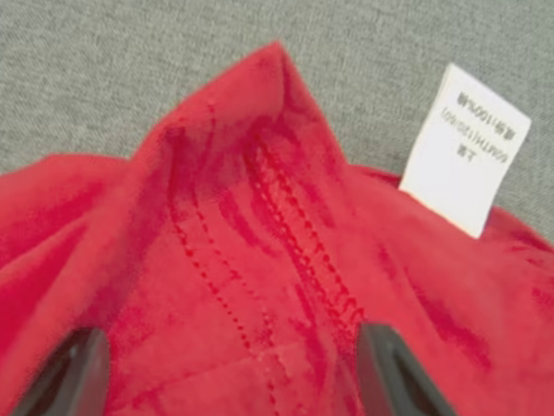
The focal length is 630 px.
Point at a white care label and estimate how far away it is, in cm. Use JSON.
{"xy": [474, 129], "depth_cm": 13.8}
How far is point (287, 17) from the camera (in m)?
0.183
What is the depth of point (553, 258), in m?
0.159
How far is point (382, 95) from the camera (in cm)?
17.8
